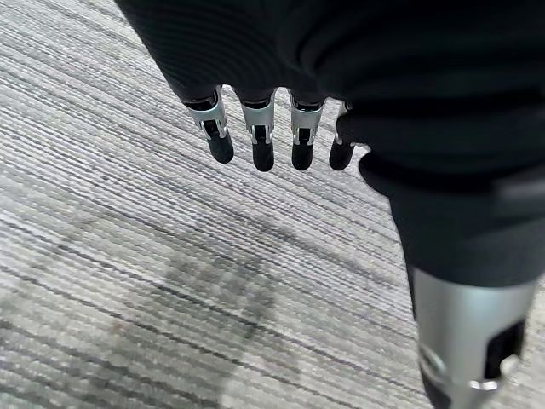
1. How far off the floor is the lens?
The camera is at 225 millimetres.
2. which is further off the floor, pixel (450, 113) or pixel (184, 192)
Pixel (450, 113) is higher.
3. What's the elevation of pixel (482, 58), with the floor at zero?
Its height is 212 millimetres.
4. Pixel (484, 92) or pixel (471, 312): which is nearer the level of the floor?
Pixel (471, 312) is lower.
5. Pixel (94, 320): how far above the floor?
Its height is 0 millimetres.
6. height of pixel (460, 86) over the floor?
Its height is 208 millimetres.
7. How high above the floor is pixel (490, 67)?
It's 212 millimetres up.
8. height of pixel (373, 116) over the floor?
Its height is 194 millimetres.
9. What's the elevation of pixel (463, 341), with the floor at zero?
Its height is 171 millimetres.
